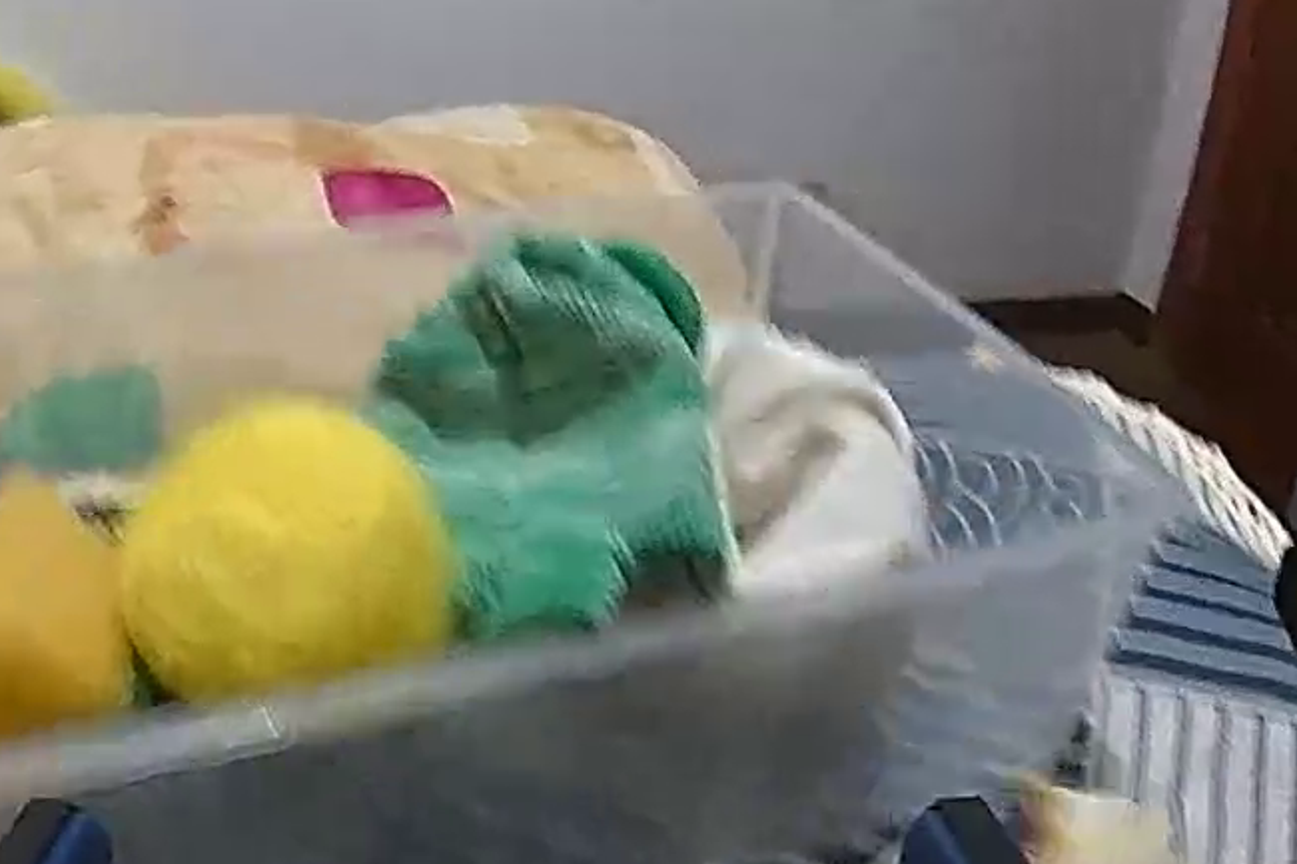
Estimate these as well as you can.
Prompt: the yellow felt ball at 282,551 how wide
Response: approximately 4 centimeters

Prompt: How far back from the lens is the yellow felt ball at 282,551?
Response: approximately 16 centimeters

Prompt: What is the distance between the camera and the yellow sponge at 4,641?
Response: approximately 15 centimeters

